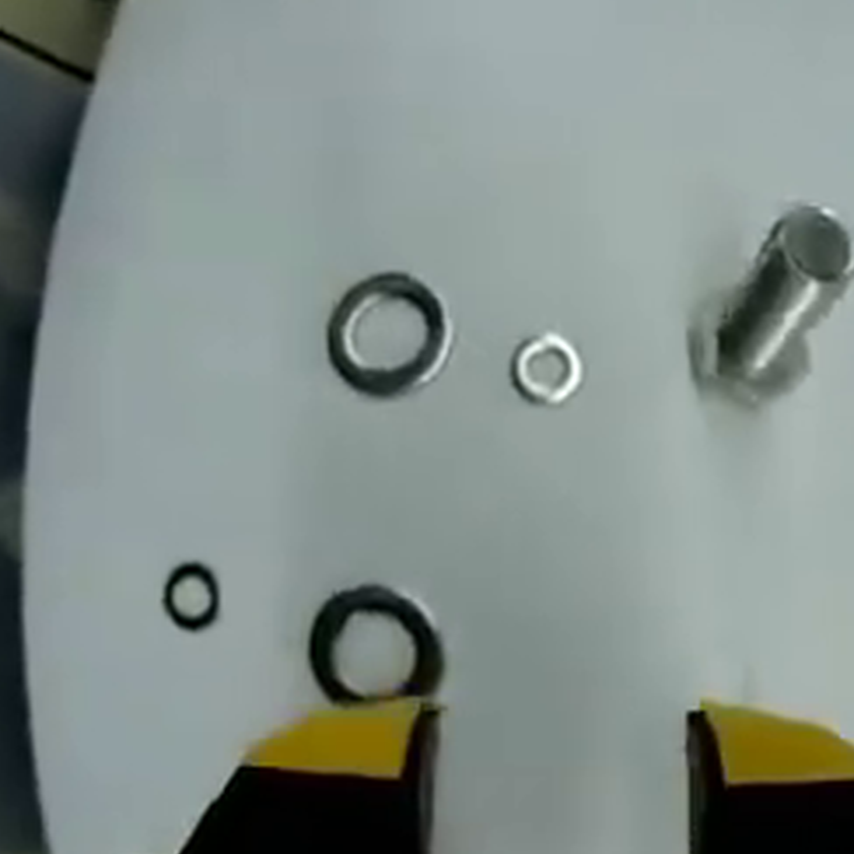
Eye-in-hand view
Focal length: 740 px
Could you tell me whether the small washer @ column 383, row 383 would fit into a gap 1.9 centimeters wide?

no

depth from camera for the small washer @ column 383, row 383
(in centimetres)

~19.9 centimeters

